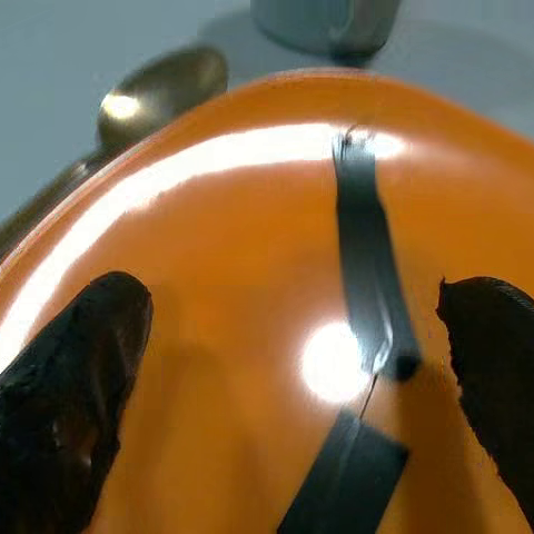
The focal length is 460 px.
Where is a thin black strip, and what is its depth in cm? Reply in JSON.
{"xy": [343, 497], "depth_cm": 9.6}
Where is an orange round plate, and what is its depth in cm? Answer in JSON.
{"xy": [215, 211], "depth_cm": 13.6}
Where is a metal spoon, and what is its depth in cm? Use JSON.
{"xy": [187, 77], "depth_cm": 16.2}
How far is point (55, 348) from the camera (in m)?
0.068
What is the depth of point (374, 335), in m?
0.118
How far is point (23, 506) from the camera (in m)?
0.058
